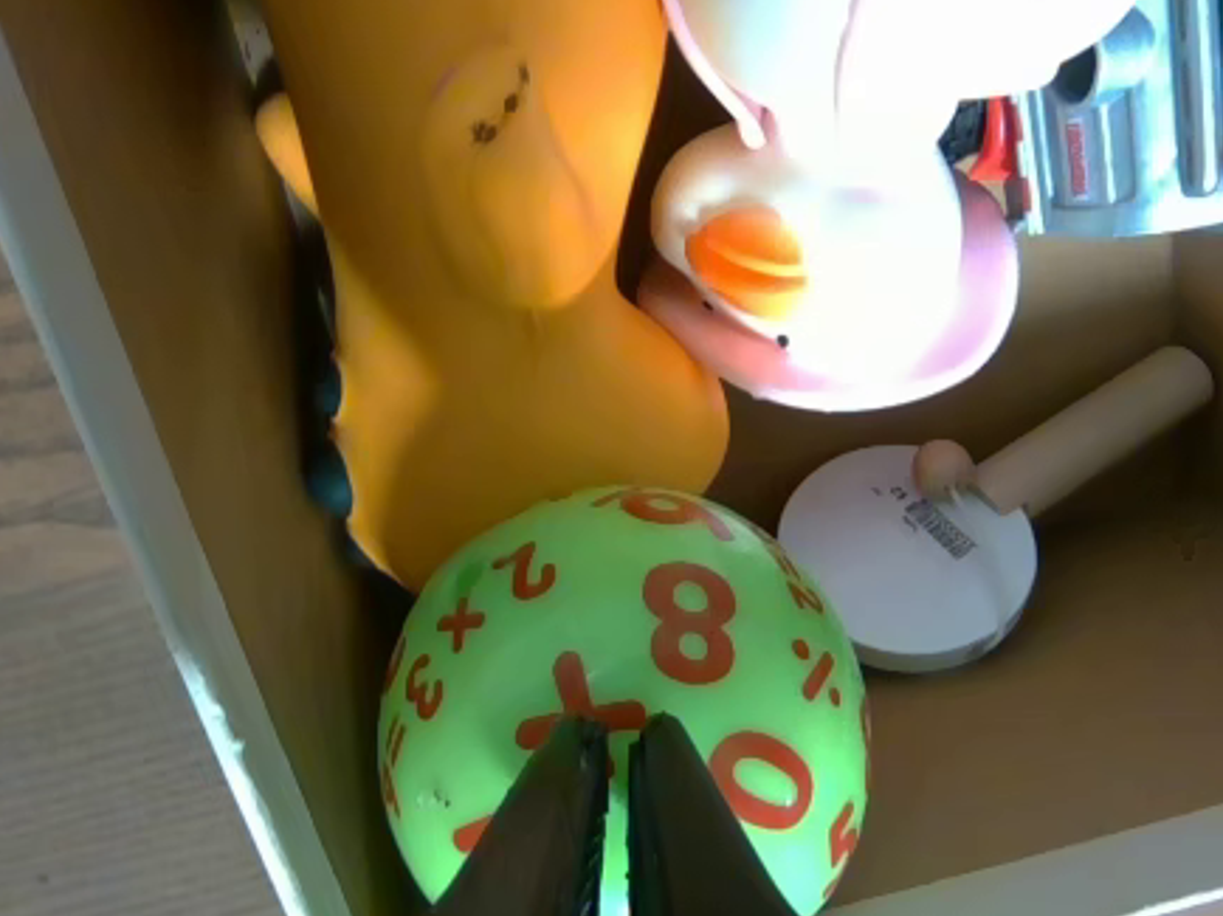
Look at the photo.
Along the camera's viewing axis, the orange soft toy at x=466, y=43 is 112mm out.
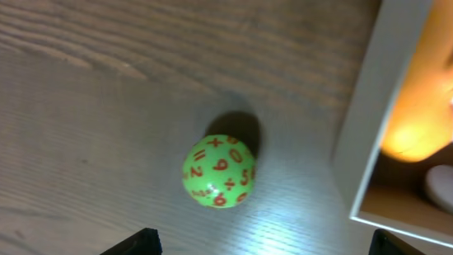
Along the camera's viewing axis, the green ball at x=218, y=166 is 214mm out.
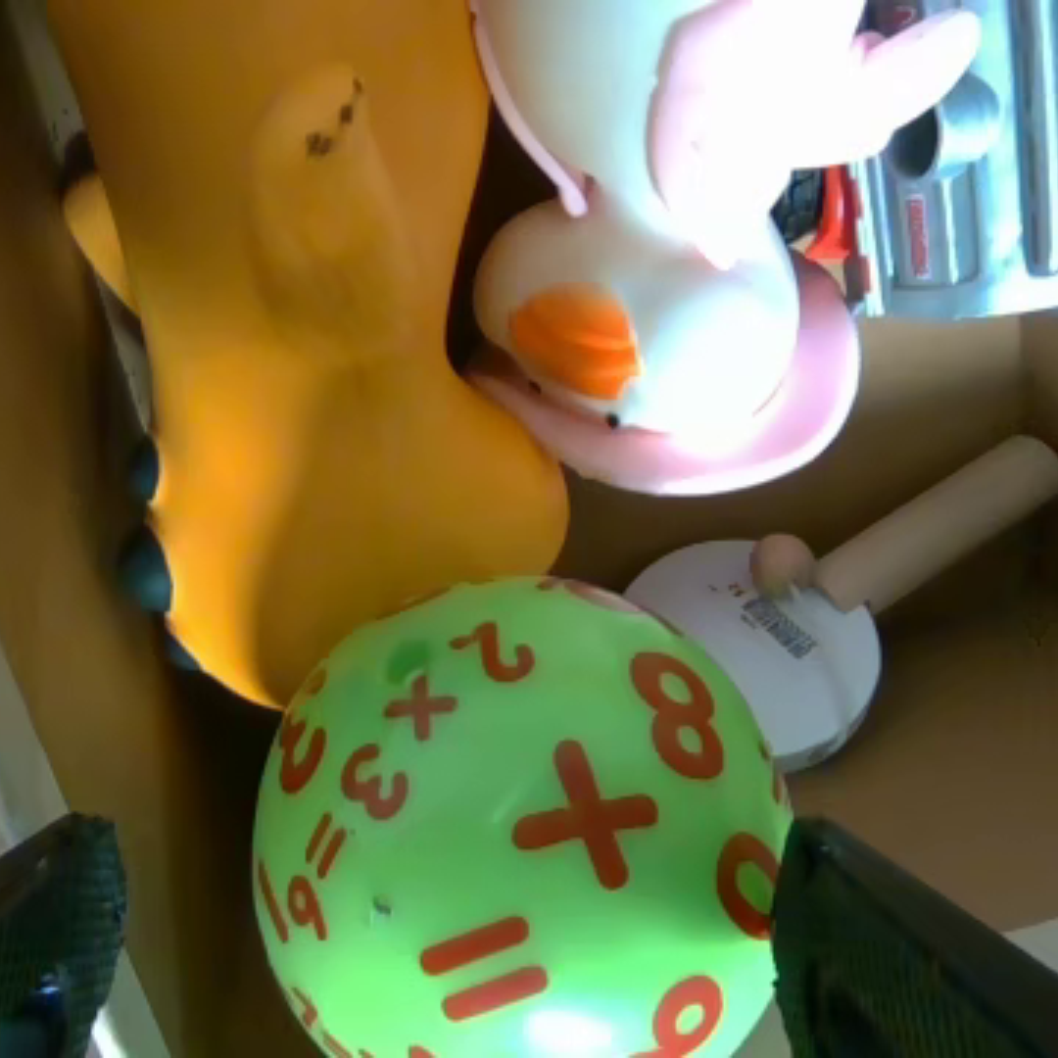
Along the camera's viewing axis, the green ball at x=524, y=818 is 91mm out.
